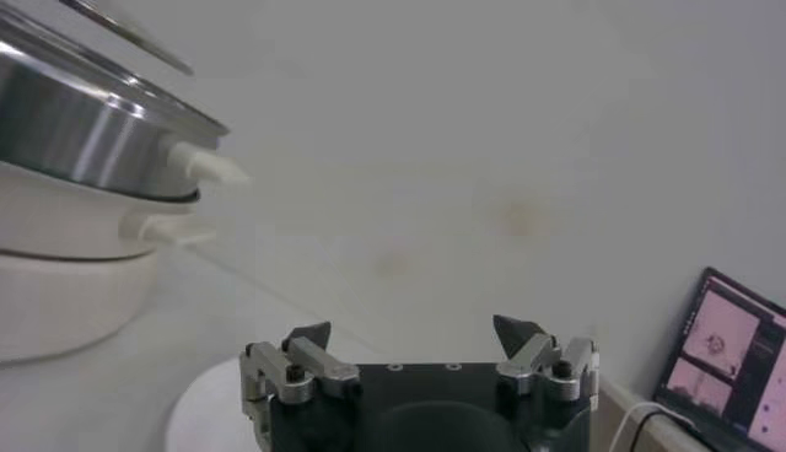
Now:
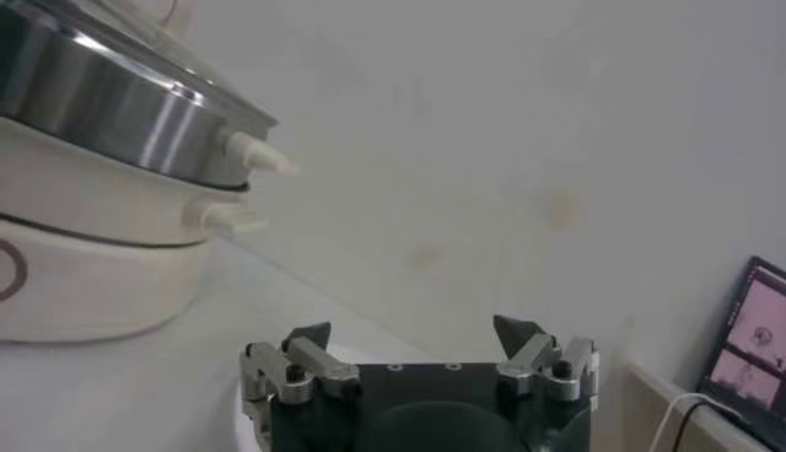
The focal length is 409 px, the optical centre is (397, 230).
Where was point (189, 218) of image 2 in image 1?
[127, 231]
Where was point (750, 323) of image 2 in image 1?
[705, 332]
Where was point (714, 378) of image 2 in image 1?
[669, 387]
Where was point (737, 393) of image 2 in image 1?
[691, 401]
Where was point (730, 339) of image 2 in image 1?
[685, 348]
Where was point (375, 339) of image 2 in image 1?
[337, 349]
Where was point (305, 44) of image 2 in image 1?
[271, 49]
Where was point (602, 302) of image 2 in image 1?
[564, 312]
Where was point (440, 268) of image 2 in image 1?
[405, 277]
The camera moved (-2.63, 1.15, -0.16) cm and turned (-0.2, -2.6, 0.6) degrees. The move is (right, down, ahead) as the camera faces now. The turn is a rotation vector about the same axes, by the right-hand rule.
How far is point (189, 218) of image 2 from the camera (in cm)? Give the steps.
Same point in image 1: (127, 231)
Lens distortion: small
Corrected for the turn = (127, 231) rotated by (0.2, 2.6, -0.6) degrees = (153, 232)
Shift in x = 153 − 189 = -36 px
Pixels from centre = 153 − 397 = -244 px
Depth = (focal length × move right − pixels from centre × move ahead) / shift = (409 × (-2.63) − (-244) × (-0.16)) / (-36) = (-1075.67 − 39.04) / (-36) = -1114.71 / (-36) = 31.0 cm
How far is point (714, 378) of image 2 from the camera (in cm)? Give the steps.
Same point in image 1: (669, 387)
Lens distortion: small
Corrected for the turn = (669, 387) rotated by (0.2, 2.6, -0.6) degrees = (698, 387)
Shift in x = 698 − 714 = -16 px
Pixels from centre = 698 − 397 = 301 px
Depth = (focal length × move right − pixels from centre × move ahead) / shift = (409 × (-2.63) − 301 × (-0.16)) / (-16) = (-1075.67 − (-48.16)) / (-16) = -1027.51 / (-16) = 64.2 cm
